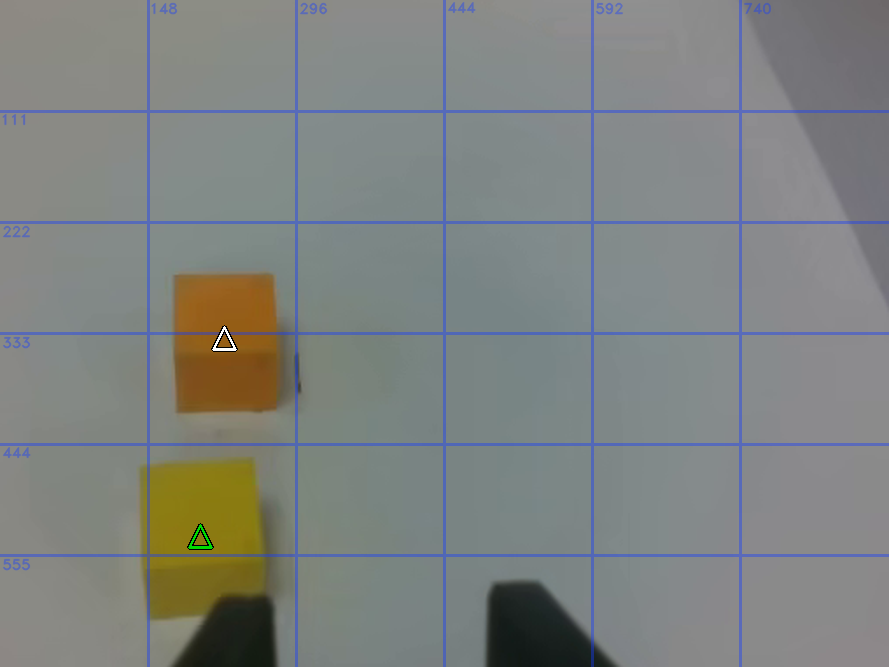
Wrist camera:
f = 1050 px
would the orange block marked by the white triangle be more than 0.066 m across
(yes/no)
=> no
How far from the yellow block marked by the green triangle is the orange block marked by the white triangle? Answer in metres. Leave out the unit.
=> 0.082
